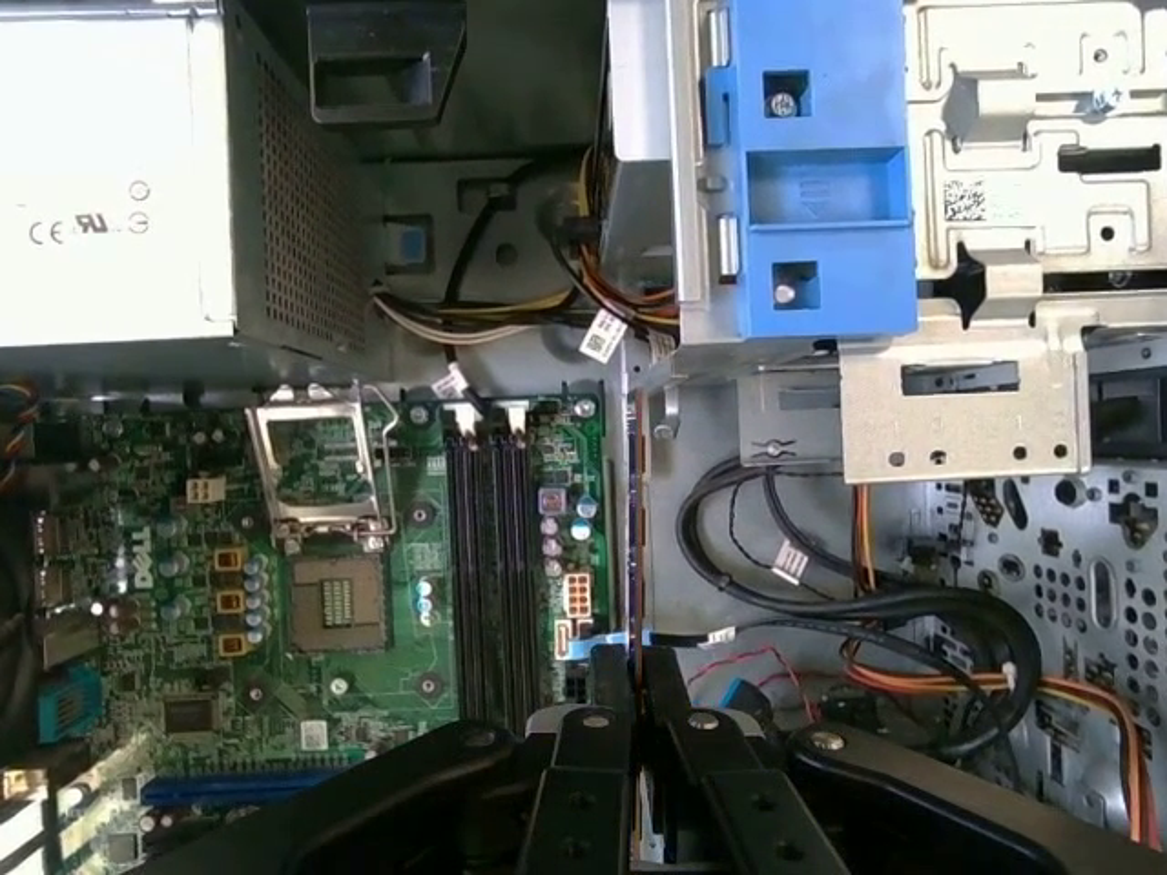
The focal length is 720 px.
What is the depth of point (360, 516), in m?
0.308
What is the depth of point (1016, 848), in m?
0.081
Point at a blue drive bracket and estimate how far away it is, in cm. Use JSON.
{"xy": [805, 99], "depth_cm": 16.4}
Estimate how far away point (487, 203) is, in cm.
32.3
